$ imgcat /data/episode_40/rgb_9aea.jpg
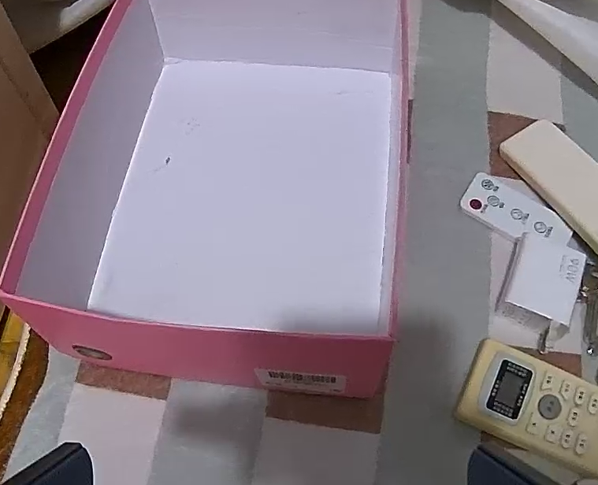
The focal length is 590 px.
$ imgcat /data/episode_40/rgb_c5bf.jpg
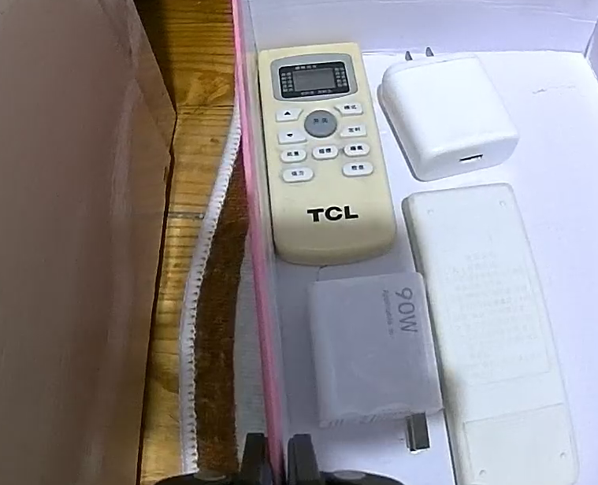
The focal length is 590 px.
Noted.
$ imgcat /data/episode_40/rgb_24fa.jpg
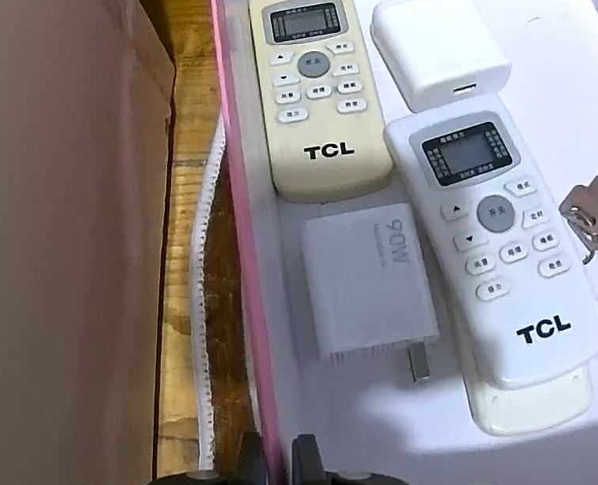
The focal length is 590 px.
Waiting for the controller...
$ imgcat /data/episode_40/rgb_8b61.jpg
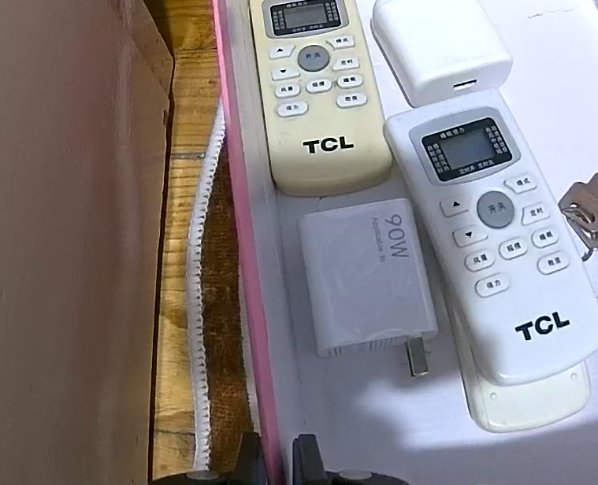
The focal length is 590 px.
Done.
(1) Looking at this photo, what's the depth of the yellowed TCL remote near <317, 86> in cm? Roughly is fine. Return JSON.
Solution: {"result_cm": 27}
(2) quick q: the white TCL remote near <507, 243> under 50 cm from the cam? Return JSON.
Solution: {"result": true}
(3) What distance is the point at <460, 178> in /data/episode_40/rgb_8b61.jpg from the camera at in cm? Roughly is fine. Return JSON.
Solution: {"result_cm": 23}
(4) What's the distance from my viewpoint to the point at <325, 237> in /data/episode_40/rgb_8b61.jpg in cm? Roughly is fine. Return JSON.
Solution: {"result_cm": 23}
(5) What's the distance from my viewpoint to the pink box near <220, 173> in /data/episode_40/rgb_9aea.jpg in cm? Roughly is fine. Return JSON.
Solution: {"result_cm": 43}
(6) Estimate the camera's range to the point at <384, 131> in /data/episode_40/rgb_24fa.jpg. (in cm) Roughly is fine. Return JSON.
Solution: {"result_cm": 25}
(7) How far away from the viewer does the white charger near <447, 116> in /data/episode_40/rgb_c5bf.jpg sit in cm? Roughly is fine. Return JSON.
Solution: {"result_cm": 26}
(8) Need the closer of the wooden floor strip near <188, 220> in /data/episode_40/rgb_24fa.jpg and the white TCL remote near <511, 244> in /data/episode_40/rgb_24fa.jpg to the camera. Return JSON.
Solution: {"result": "white TCL remote"}
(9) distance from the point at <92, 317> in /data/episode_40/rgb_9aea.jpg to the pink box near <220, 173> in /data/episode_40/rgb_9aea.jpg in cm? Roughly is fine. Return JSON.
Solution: {"result_cm": 18}
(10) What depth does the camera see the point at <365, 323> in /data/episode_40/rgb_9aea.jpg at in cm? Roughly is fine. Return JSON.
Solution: {"result_cm": 37}
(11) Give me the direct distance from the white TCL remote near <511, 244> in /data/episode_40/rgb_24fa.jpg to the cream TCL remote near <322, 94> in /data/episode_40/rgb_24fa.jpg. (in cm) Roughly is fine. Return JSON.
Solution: {"result_cm": 11}
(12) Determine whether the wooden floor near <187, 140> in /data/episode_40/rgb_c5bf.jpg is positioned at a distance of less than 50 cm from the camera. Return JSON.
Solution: {"result": true}
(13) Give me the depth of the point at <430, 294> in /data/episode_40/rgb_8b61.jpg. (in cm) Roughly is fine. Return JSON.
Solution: {"result_cm": 22}
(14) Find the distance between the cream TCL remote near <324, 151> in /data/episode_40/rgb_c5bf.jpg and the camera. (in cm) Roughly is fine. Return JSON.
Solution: {"result_cm": 27}
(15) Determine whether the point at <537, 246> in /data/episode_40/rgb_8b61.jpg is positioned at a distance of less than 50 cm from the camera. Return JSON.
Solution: {"result": true}
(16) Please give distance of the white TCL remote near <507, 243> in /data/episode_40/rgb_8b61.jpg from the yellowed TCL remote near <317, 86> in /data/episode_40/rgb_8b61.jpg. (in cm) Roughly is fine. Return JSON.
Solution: {"result_cm": 11}
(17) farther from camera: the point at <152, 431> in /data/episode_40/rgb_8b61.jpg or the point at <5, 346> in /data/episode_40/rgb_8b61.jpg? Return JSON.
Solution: {"result": "point at <152, 431> in /data/episode_40/rgb_8b61.jpg"}
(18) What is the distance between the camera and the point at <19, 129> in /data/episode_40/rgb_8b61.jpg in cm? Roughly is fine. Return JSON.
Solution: {"result_cm": 15}
